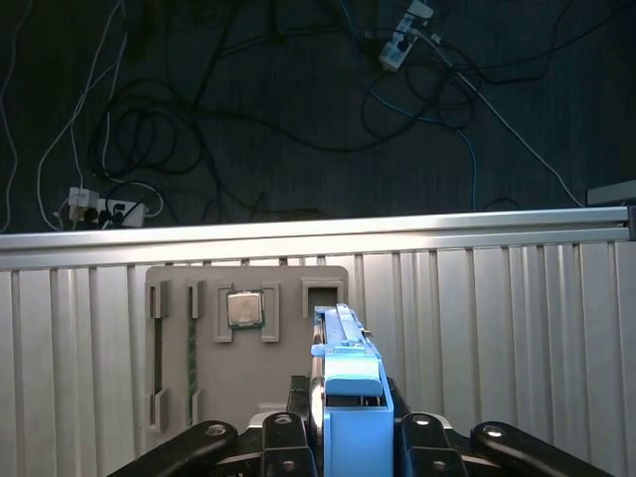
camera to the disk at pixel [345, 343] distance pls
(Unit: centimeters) roughly 14 cm
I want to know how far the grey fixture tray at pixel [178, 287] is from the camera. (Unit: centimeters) roughly 40 cm
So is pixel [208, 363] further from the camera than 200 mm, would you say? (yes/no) yes
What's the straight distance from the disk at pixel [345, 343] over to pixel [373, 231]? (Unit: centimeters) roughly 28 cm
